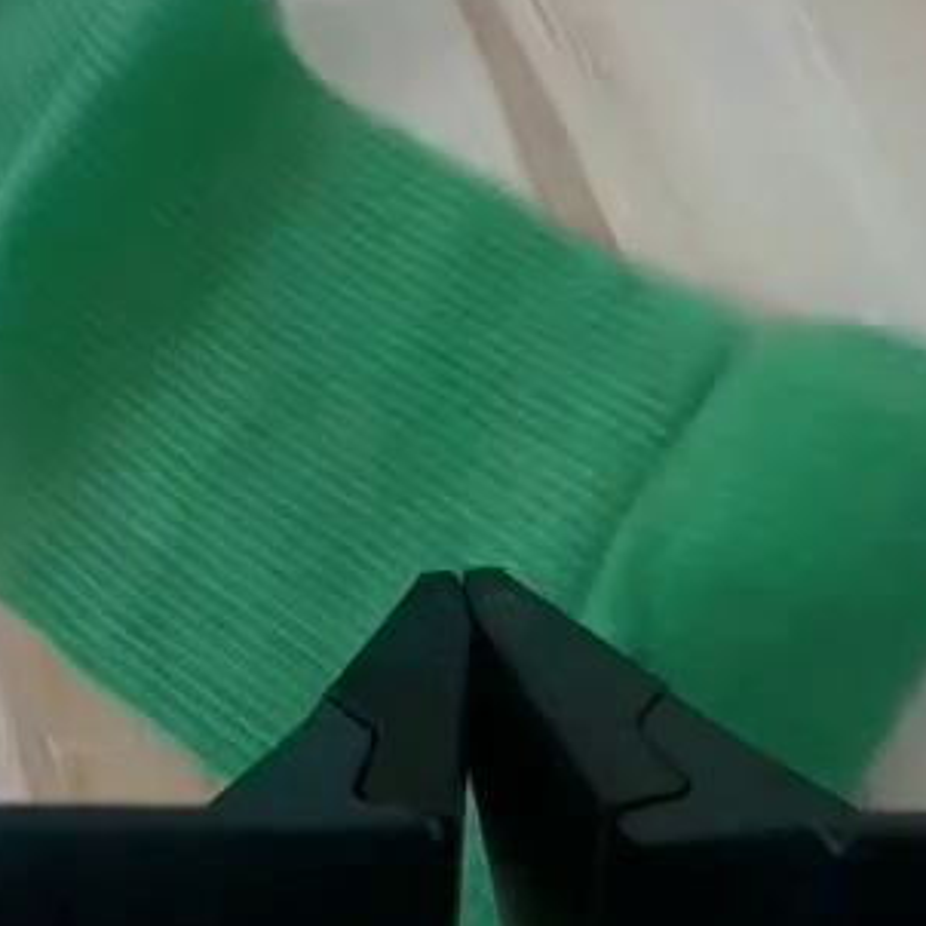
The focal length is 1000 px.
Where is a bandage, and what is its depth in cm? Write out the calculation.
Location: (308, 590)
Opposite edges: (62, 651), (384, 126)
Size in pixels = √((384 - 62)² + (651 - 126)²) = 616 px
Real size ≈ 10.1 cm
Depth = focal length × real size / size in pixels = 1000 × 10.1 / 616 = 16.4 cm
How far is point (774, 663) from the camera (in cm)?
12.1
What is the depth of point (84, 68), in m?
0.172
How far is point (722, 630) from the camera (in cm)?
12.3
